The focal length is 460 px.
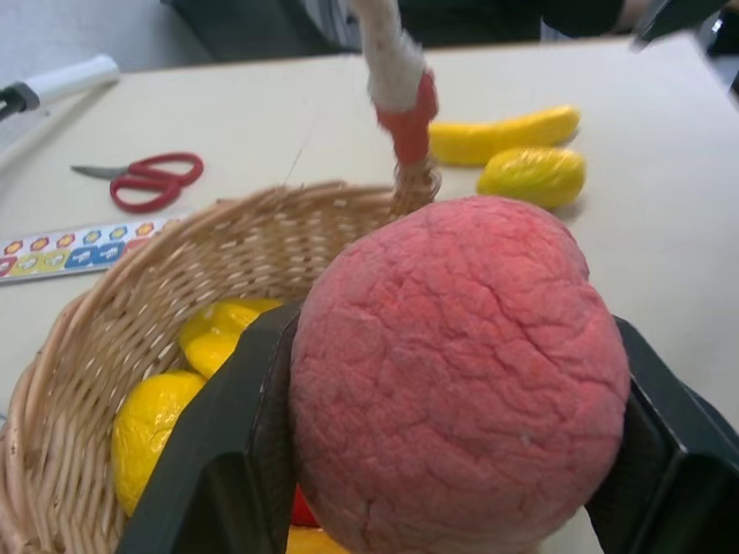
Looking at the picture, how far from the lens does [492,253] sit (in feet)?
0.213

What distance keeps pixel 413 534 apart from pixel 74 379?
18.1 cm

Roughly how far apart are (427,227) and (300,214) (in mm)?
187

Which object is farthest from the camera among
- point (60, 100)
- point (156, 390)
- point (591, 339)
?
point (60, 100)

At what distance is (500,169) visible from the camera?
0.342 m

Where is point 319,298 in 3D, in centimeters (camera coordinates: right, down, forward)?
(-0.8, 0.3, 7.2)

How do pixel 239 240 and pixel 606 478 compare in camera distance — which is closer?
pixel 606 478

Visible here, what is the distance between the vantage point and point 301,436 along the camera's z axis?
6.8 cm

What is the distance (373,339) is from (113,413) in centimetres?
19.5

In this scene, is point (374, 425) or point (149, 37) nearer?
point (374, 425)

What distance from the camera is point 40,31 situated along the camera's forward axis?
626 mm

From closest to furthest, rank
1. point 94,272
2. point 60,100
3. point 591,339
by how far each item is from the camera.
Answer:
1. point 591,339
2. point 94,272
3. point 60,100

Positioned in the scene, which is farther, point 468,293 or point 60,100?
point 60,100

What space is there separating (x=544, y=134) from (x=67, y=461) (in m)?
0.405

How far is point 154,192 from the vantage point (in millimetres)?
448

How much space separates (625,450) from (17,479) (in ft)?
0.569

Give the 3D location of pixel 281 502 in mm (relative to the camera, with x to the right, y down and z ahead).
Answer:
(-13, 33, 66)

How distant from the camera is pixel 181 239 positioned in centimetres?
22.6

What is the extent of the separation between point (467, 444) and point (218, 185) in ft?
1.431

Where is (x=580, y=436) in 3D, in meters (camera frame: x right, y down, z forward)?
(0.027, 0.020, 0.057)

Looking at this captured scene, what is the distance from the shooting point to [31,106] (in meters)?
0.558

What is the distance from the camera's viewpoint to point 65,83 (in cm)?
62.2

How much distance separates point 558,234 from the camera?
71mm
